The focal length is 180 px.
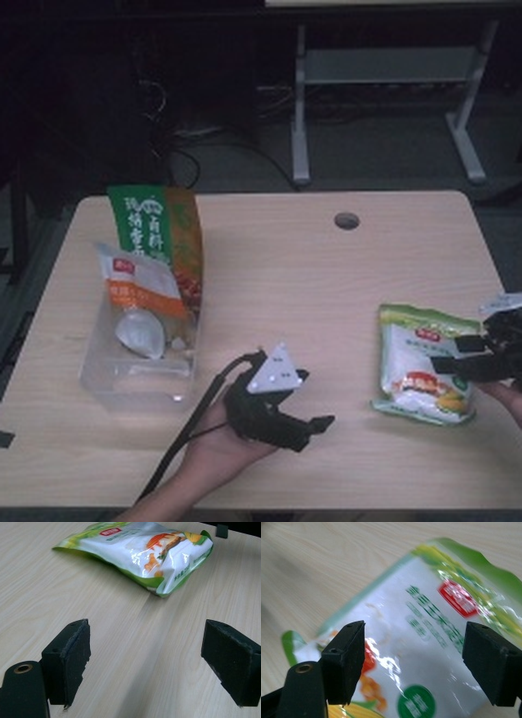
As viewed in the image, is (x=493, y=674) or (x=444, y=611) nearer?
(x=493, y=674)

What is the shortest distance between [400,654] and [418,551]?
103 millimetres

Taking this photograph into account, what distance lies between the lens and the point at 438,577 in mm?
158

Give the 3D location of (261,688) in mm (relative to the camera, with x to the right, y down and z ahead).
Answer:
(-138, 72, 191)

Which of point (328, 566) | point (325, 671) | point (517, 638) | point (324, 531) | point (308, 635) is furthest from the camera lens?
point (324, 531)

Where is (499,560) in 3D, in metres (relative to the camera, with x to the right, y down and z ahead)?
(0.110, -0.060, 0.176)

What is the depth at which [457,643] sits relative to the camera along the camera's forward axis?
13.3 centimetres

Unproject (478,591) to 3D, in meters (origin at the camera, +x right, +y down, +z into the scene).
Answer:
(0.076, -0.025, 0.153)

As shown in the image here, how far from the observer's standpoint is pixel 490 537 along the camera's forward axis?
7.45 inches

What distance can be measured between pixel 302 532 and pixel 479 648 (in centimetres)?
30.8

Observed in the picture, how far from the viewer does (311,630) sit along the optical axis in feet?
0.666

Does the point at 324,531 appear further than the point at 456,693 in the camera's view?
Yes

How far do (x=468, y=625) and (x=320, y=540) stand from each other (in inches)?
9.98

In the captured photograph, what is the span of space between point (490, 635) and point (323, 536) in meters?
0.269

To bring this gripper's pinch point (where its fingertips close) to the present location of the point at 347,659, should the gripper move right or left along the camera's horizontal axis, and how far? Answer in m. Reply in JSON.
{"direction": "left", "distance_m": 0.030}

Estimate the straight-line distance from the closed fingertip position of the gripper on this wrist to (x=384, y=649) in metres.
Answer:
0.033

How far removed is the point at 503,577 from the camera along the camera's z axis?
16.6cm

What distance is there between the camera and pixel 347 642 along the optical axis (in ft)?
0.250

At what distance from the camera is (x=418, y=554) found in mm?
172

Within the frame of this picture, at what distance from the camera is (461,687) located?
0.122 m

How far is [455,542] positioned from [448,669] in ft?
0.480

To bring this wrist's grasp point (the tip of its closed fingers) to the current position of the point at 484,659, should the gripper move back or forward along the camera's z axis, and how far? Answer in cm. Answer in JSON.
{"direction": "back", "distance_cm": 3.3}

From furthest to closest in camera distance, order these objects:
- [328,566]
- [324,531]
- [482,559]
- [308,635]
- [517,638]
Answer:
1. [324,531]
2. [328,566]
3. [308,635]
4. [482,559]
5. [517,638]

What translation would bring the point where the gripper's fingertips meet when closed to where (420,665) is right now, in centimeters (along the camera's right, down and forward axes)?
(0.9, 2.7, 1.7)

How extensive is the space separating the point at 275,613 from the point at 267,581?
63 mm

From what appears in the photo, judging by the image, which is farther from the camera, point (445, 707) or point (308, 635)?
point (308, 635)

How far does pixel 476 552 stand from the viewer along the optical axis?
18.6 cm
